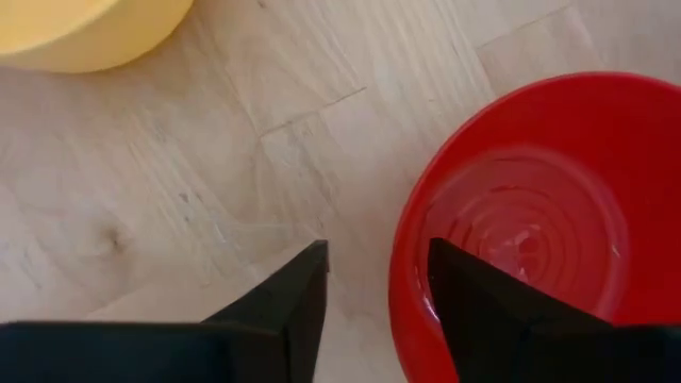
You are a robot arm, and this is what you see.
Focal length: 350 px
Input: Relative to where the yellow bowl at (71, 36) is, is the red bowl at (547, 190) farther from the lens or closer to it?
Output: Farther.
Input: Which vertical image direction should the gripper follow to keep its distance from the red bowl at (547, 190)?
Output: Down.
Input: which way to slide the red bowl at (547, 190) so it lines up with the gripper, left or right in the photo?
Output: Left.
